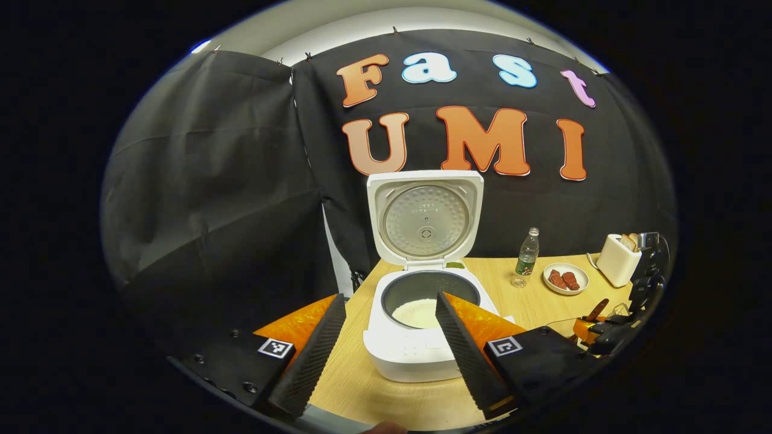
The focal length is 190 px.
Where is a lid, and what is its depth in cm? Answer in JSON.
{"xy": [424, 201], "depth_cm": 39.1}
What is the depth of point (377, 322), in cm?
31.3
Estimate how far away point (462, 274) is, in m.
0.431
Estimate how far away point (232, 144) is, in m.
0.494
